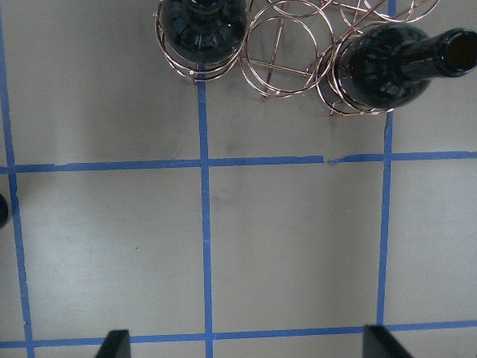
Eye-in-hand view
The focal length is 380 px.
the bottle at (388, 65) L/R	right
